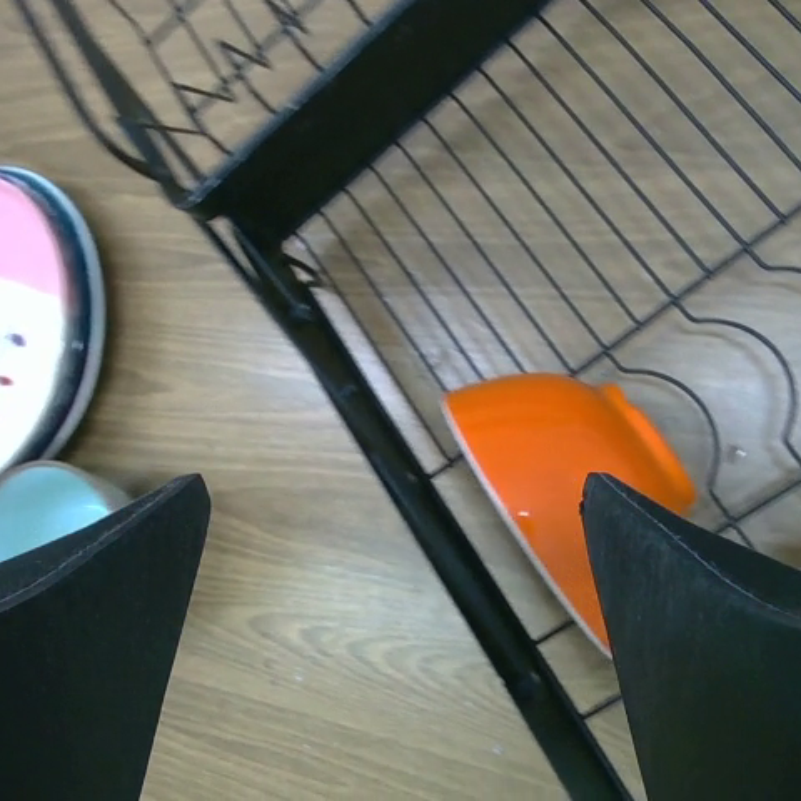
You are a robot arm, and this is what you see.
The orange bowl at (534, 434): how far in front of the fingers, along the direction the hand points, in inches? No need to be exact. 2 inches
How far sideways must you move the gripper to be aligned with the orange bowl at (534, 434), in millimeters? right: 45 millimeters
